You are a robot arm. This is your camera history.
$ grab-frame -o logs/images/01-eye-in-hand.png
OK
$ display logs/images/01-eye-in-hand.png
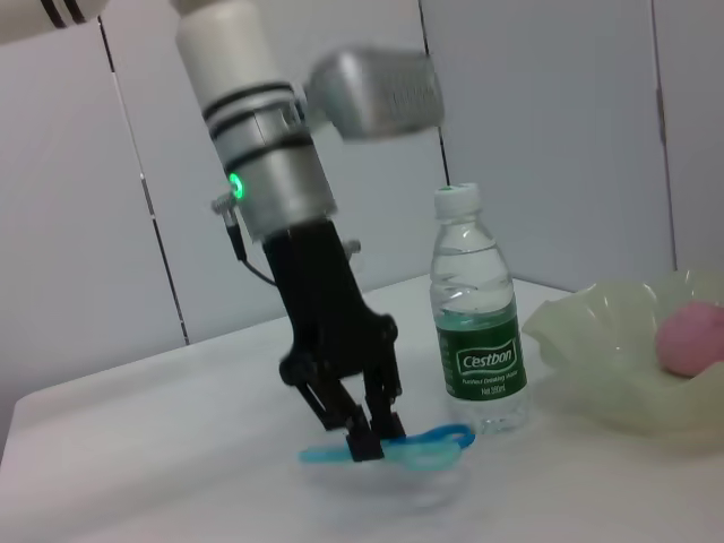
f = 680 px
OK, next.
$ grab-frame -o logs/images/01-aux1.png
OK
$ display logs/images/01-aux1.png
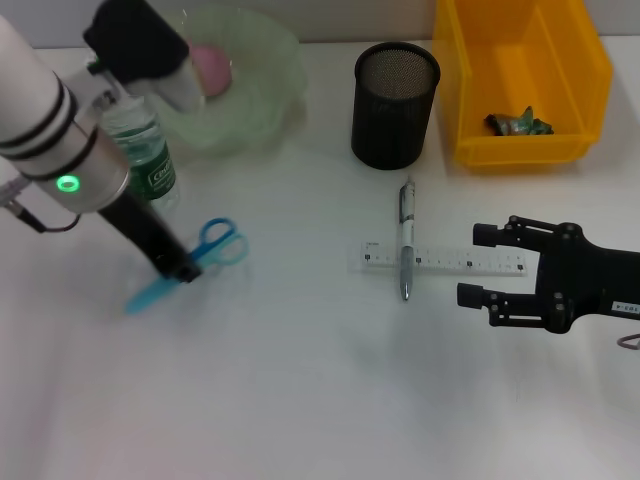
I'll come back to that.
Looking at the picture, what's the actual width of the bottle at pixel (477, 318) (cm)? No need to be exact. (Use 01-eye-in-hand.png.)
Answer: 6 centimetres
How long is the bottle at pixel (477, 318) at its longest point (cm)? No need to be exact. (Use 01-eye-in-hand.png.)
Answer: 18 centimetres
